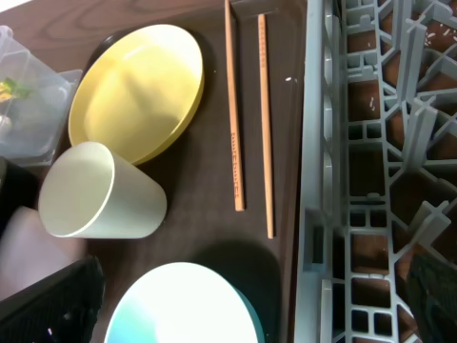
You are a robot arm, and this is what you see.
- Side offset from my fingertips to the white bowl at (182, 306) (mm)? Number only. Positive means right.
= -52
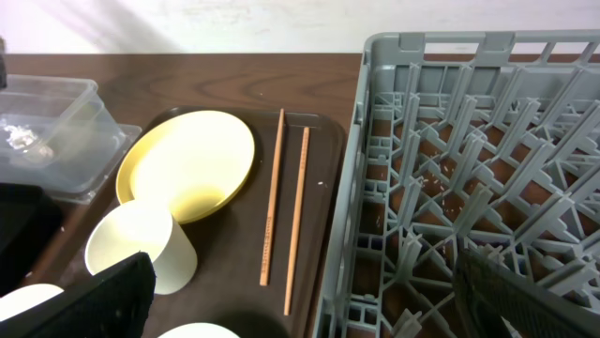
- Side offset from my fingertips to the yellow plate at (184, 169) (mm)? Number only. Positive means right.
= -155
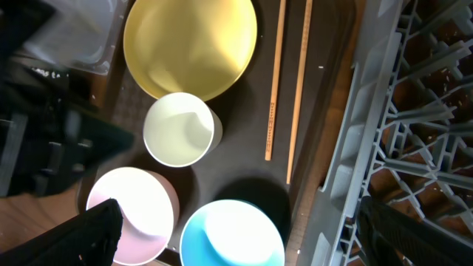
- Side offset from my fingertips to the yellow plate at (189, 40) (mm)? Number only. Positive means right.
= -64
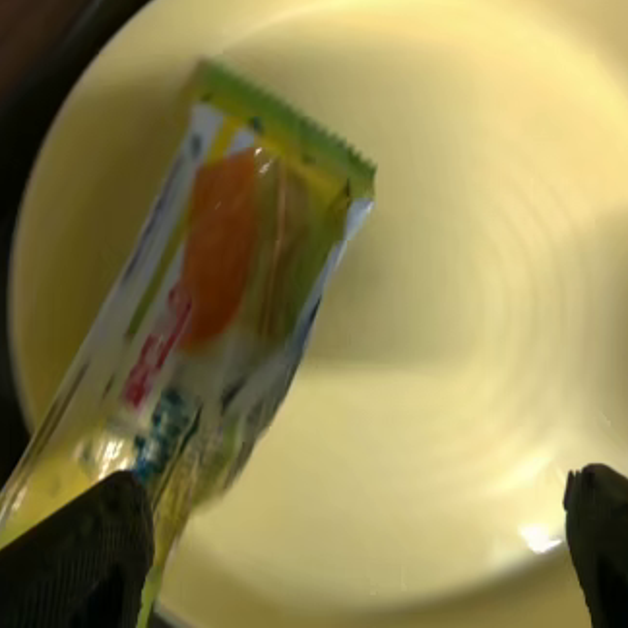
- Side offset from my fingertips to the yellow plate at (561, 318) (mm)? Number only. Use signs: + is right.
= 55
